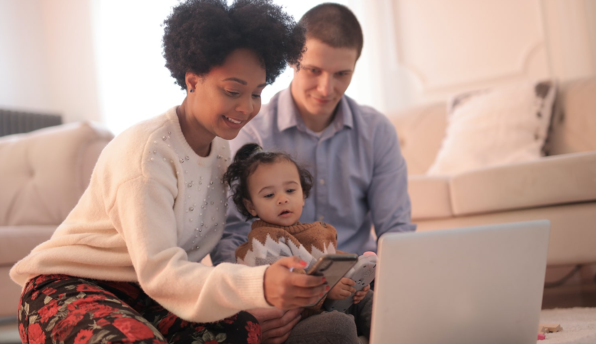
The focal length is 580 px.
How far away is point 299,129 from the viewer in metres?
1.62

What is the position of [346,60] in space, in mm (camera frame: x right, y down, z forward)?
(125, -287, 1491)

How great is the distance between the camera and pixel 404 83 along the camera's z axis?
3631 mm

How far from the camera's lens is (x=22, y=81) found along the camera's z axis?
14.3ft

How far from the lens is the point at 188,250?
1.20m

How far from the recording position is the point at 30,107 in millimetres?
4425

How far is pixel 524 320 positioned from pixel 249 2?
0.77 meters

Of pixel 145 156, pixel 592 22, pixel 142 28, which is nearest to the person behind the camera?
pixel 145 156

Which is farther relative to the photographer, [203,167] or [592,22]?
[592,22]

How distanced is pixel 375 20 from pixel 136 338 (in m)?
3.12

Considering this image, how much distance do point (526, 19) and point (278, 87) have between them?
1.49 meters

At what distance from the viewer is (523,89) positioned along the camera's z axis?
241 centimetres

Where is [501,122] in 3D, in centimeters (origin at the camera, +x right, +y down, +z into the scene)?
(83, -20, 237)

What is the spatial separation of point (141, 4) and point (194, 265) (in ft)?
12.4

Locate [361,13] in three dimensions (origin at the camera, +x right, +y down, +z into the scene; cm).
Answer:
(40, -101, 370)

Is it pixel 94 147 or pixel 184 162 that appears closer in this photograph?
pixel 184 162

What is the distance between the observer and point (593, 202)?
179cm

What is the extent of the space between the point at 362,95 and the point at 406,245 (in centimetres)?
298

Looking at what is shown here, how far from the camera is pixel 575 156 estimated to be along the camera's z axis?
181 cm

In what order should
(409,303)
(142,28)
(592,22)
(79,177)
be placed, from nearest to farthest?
1. (409,303)
2. (79,177)
3. (592,22)
4. (142,28)

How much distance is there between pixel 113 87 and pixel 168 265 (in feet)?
12.3

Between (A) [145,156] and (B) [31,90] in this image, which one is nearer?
(A) [145,156]

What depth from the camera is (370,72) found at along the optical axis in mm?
3710
